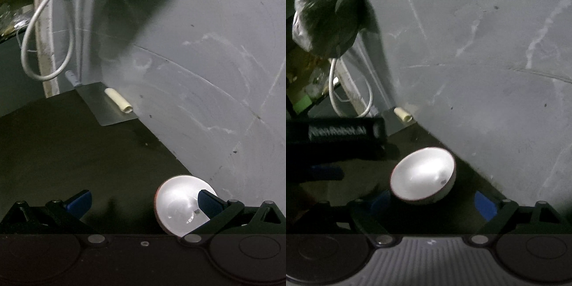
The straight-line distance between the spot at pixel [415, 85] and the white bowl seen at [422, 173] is 14.2 cm.
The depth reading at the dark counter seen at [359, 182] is 28.7 cm.
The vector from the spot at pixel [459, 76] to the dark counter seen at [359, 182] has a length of 25.7 cm.
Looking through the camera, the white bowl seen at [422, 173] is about 21.5 cm away.
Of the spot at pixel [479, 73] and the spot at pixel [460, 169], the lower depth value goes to the spot at pixel [479, 73].
